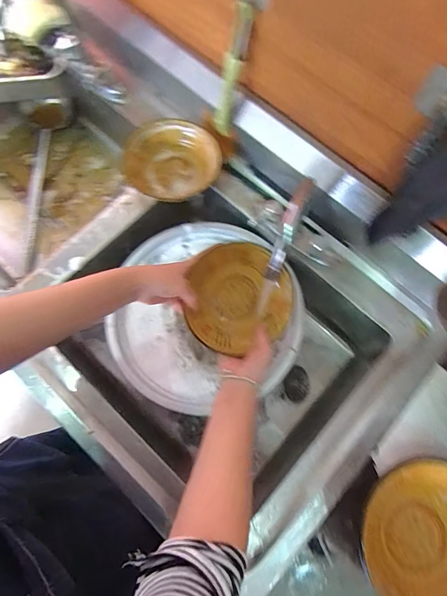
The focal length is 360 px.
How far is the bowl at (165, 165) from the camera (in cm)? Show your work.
Edge pixels: (121, 160), (222, 160)
Physical span ≈ 19.0 cm
Span in the image = 222 − 121 = 101 px
Depth = focal length × physical span / span in the image = 360 × 19.0 / 101 = 67.7 cm
